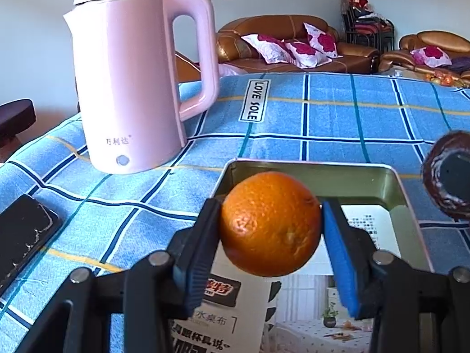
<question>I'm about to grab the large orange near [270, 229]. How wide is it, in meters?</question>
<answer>To fit around the large orange near [270, 229], the fingers should spread 0.040 meters.</answer>
